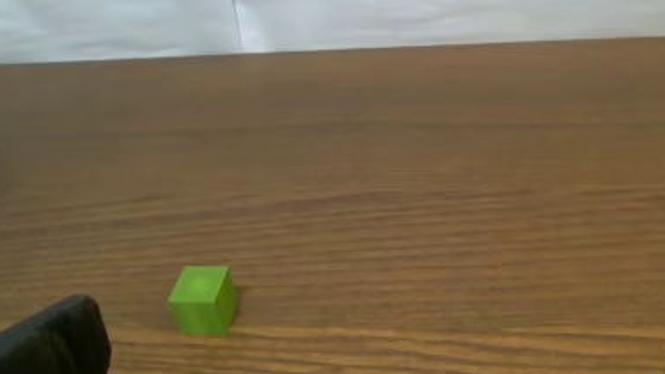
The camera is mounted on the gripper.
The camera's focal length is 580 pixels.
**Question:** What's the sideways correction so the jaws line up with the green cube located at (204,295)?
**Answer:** Left by 10.8 centimeters.

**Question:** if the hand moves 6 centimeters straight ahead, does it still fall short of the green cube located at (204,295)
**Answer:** Yes.

